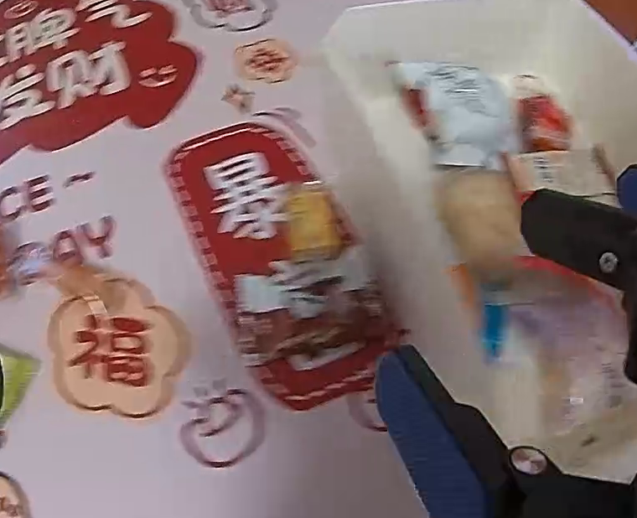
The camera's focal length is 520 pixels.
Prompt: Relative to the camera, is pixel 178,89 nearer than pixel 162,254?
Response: No.

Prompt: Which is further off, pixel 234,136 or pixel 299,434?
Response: Pixel 234,136.

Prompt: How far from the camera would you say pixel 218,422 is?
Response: Roughly 27.0cm.

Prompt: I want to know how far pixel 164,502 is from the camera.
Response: Roughly 24.6cm.

